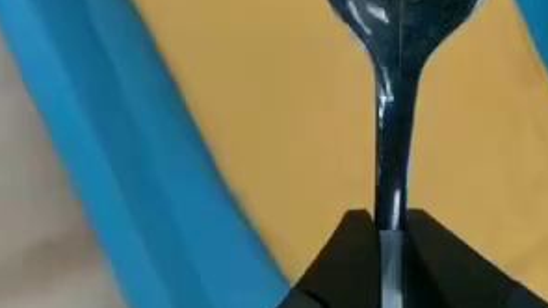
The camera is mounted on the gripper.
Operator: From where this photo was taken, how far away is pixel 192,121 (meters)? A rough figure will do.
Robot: 0.19 m, roughly.
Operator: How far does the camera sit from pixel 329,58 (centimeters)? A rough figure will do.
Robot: Depth: 20 cm.
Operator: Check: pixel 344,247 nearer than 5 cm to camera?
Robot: No
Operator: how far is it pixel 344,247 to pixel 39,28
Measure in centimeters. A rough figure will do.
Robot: That's roughly 11 cm.
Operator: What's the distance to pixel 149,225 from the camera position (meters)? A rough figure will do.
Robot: Approximately 0.19 m.
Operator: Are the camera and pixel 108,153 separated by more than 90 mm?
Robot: Yes
